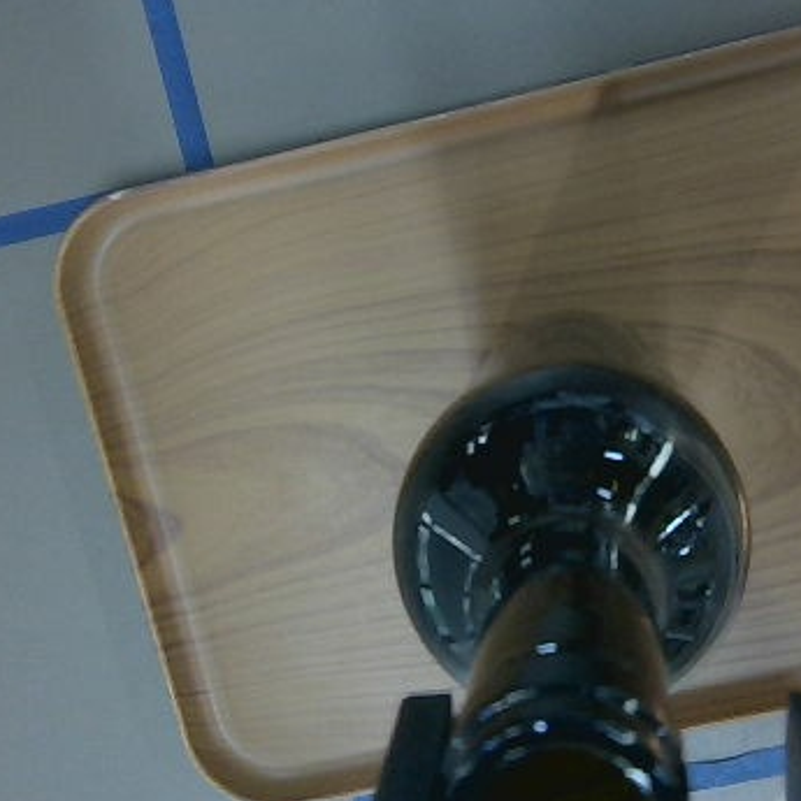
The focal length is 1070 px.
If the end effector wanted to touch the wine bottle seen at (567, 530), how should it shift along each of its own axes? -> Left: 0.7 cm, then up: 2.8 cm, then forward: 2.4 cm.
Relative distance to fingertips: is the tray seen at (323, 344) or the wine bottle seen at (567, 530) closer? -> The wine bottle.
